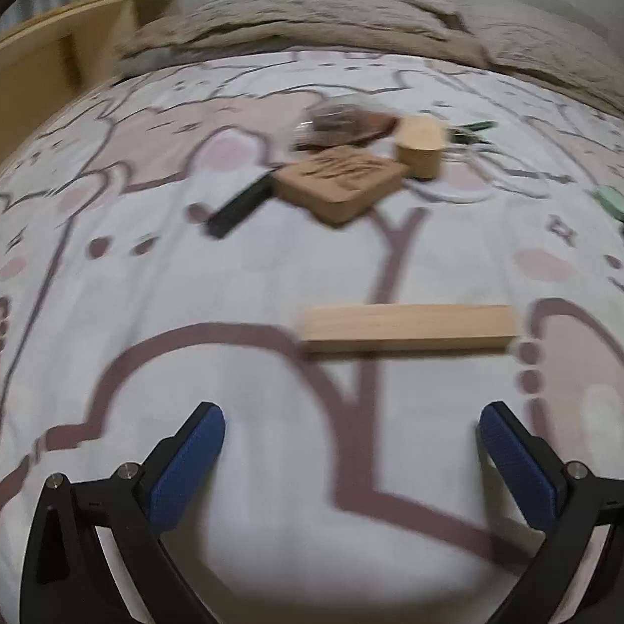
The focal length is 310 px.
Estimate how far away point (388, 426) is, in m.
0.113
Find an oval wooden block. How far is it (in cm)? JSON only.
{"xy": [420, 138], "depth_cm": 20.0}
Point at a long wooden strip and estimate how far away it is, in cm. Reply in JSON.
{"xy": [334, 327], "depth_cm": 12.7}
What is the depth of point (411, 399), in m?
0.119
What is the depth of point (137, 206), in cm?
18.3
